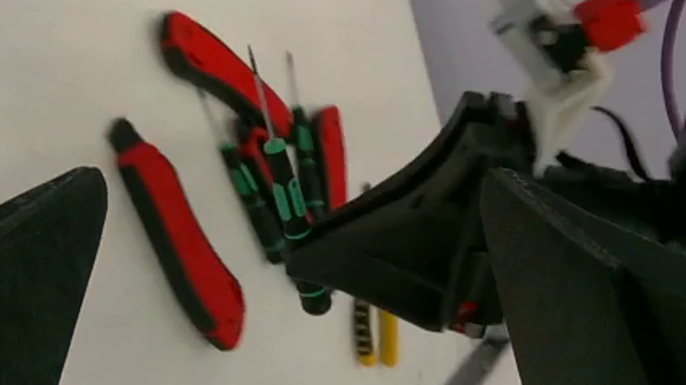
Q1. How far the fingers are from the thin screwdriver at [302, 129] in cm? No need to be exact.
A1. approximately 38 centimeters

